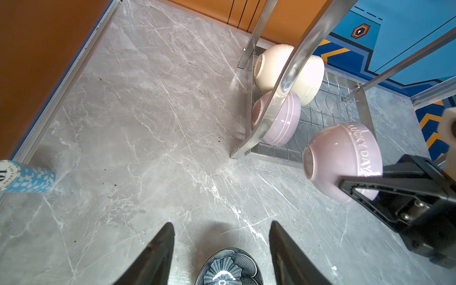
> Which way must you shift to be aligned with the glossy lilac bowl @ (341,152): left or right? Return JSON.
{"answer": "right"}
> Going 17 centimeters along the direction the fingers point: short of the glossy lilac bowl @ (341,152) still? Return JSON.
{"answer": false}
